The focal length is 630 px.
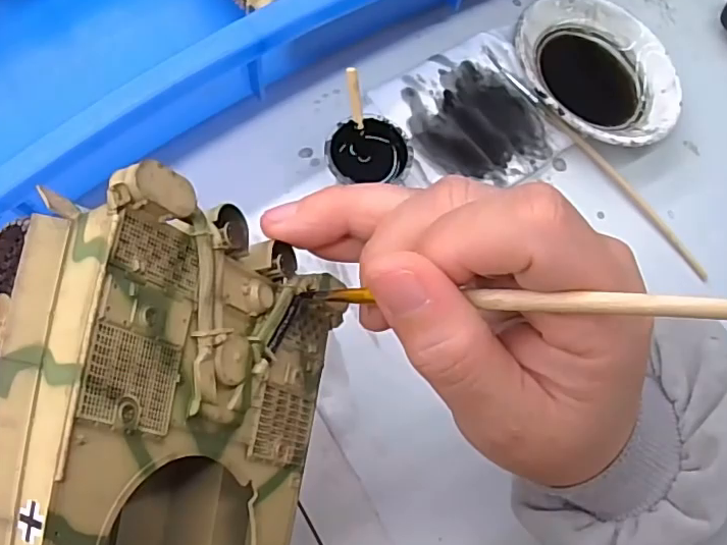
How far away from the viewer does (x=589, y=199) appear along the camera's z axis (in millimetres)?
311

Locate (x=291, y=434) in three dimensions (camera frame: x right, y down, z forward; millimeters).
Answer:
(-20, 47, 177)

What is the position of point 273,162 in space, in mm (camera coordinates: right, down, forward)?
(-43, -55, 304)

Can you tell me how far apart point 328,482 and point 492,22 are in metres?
0.266

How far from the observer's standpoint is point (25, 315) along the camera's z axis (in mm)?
123

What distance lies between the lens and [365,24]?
1.049ft

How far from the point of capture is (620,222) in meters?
0.309

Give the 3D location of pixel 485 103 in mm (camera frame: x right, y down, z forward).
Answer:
(65, -88, 313)

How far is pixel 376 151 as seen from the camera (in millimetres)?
280

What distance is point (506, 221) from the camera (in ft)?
0.423

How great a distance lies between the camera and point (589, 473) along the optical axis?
177 millimetres

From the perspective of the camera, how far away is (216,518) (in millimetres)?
172

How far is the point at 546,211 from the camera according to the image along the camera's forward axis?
0.413ft
